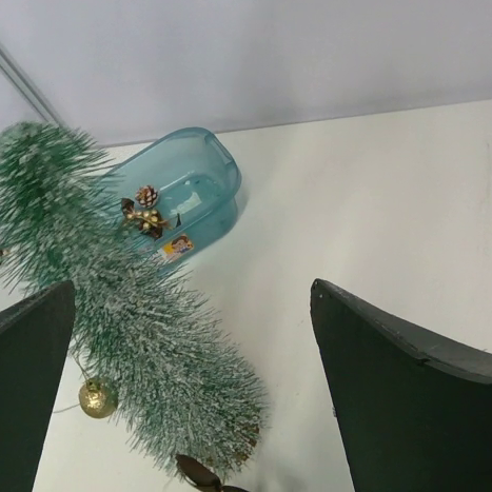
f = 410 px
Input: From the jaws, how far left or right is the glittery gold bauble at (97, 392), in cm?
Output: left 9
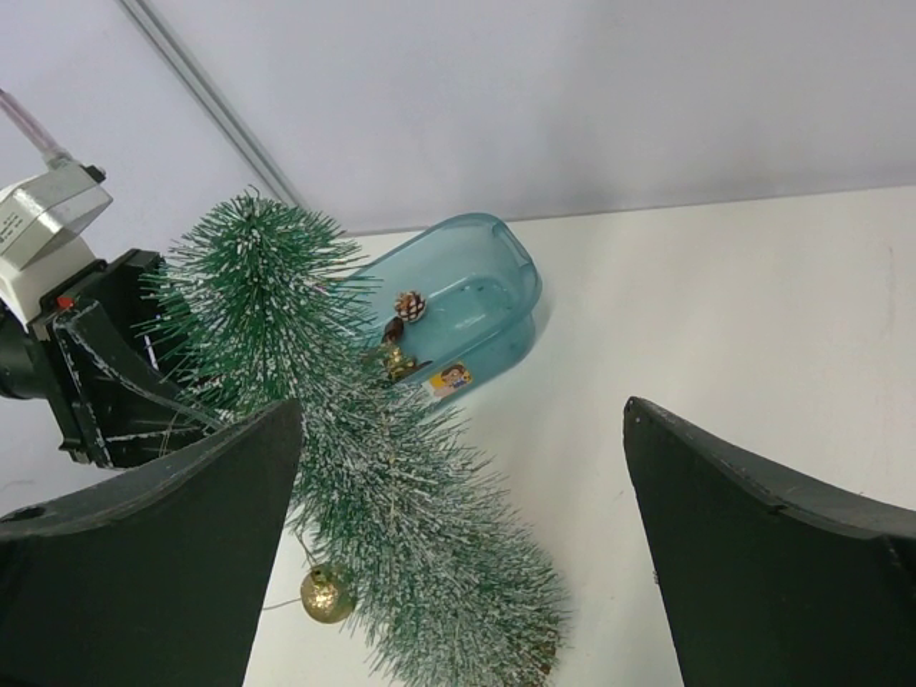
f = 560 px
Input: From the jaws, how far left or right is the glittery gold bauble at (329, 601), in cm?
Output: left 9
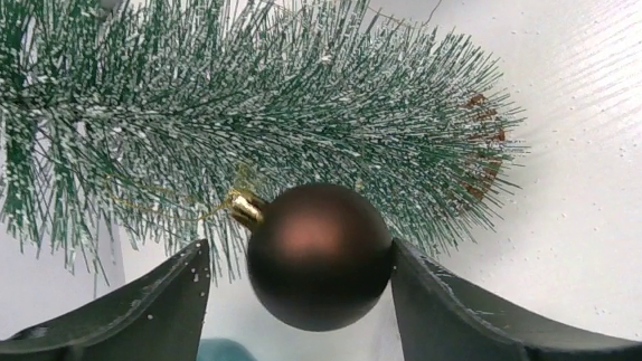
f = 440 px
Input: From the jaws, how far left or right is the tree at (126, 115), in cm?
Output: left 6
